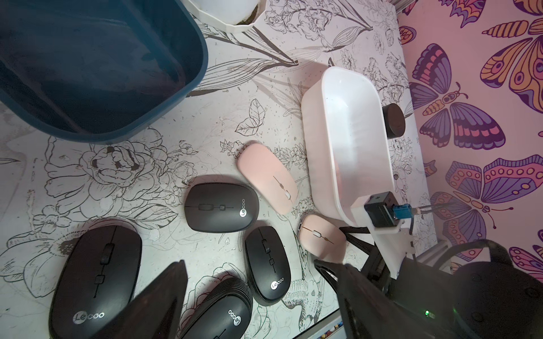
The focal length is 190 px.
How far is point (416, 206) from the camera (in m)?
0.516
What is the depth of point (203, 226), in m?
0.224
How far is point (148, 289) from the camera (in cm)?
7.4
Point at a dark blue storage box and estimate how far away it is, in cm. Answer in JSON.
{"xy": [102, 62], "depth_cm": 21.2}
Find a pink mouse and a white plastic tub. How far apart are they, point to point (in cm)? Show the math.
Pink mouse: pixel (263, 168), depth ≈ 27.3 cm
White plastic tub: pixel (342, 110), depth ≈ 39.7 cm
Gap across the image ≈ 20.1 cm
Depth gap = 39.7 - 27.3 = 12.4 cm
Distance = √(gap across the image² + depth gap²) = √(20.1² + 12.4²) = 23.6 cm
